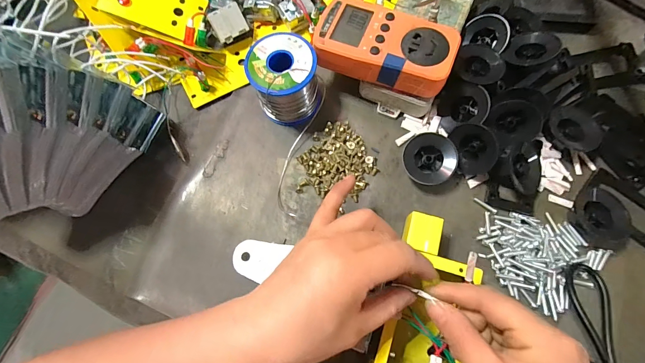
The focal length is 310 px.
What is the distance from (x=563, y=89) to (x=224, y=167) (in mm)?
357

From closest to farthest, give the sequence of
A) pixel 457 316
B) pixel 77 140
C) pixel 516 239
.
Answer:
pixel 457 316
pixel 77 140
pixel 516 239

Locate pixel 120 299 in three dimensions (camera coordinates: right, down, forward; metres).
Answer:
(-0.192, 0.112, 0.297)

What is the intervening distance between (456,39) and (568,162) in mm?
167

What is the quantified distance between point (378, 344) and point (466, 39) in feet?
1.04

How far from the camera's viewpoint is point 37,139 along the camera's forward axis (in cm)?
23.0

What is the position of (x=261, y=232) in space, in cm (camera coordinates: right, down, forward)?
(-5.8, 4.8, 29.8)

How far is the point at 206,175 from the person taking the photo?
0.32m

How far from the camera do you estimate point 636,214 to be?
29.5cm

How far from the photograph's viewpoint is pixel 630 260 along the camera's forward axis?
0.937ft

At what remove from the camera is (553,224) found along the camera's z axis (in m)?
0.29

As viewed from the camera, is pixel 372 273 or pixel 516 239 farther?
pixel 516 239

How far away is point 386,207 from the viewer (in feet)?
1.00

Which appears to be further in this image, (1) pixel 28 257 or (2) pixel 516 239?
(1) pixel 28 257

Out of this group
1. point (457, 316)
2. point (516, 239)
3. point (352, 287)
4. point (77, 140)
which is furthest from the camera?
point (516, 239)

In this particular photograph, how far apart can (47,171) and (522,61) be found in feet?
1.45

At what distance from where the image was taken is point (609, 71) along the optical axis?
1.120 ft

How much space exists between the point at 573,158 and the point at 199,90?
393 millimetres

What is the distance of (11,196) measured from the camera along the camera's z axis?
0.778ft

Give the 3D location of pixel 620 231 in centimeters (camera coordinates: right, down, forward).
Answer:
(25.9, 4.3, 27.5)

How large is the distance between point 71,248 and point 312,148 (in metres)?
0.26

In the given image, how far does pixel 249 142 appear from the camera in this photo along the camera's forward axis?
1.078ft

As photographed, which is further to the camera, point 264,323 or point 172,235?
point 172,235
